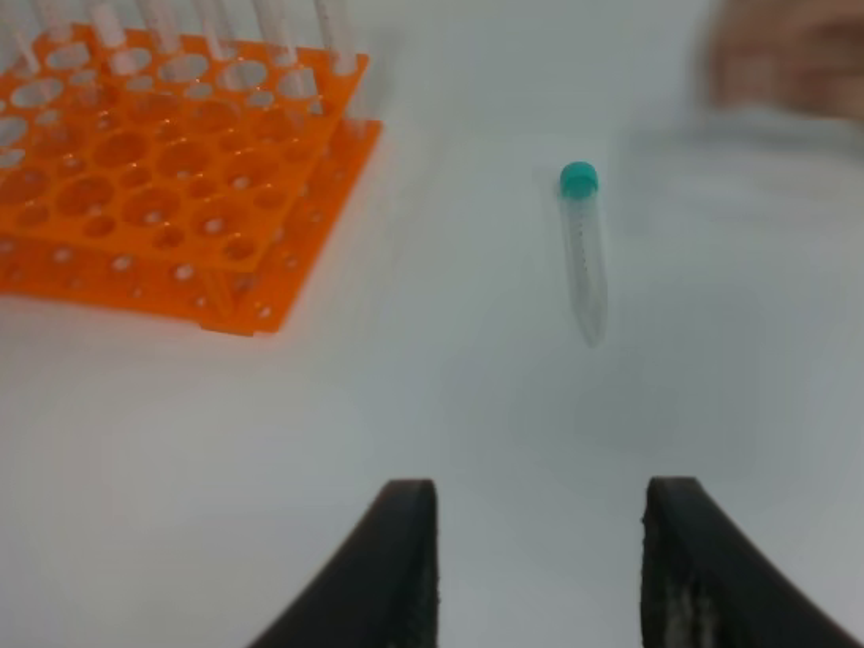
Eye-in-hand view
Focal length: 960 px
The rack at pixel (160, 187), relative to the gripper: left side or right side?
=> Left.
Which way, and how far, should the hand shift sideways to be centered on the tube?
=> 5 cm right.
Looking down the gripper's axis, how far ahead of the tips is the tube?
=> 37 cm.
